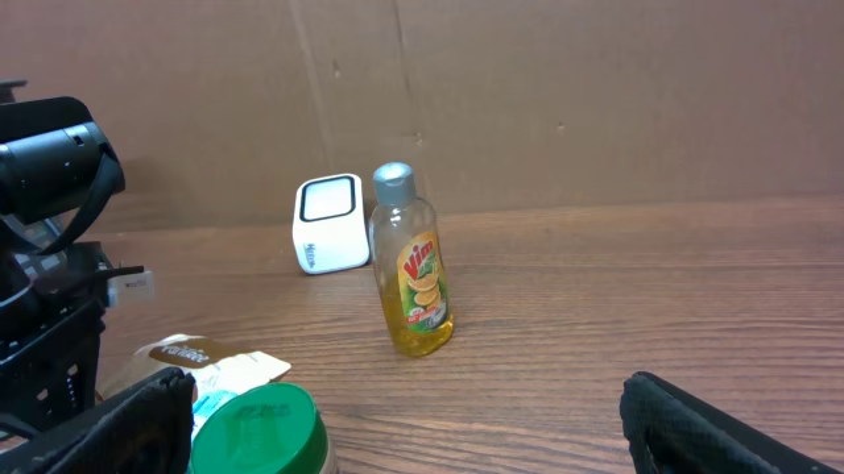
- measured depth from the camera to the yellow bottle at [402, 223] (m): 0.330
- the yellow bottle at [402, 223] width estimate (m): 0.055
